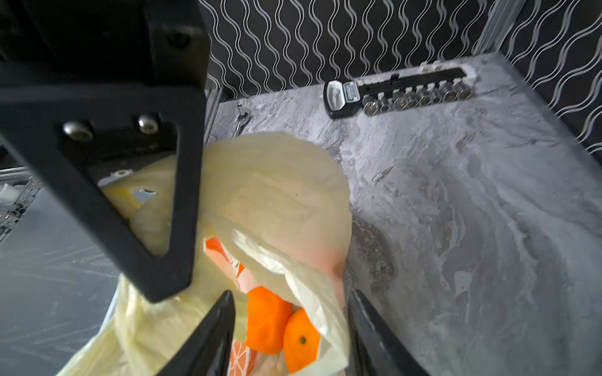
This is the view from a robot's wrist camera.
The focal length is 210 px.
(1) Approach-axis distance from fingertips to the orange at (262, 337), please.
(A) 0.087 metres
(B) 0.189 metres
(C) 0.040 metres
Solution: A
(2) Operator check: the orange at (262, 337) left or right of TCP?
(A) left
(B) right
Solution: A
